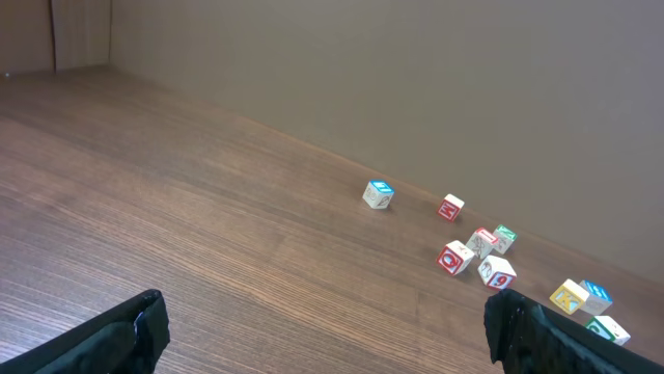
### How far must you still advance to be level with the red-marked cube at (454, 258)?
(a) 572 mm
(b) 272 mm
b

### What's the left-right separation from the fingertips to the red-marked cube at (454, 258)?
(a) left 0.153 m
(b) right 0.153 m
b

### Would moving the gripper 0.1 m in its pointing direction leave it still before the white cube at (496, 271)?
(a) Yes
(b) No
a

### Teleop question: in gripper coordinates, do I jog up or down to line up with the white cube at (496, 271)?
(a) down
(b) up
a

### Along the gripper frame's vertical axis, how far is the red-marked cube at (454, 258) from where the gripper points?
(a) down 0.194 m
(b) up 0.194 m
a

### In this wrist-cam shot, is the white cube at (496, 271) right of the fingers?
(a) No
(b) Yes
b

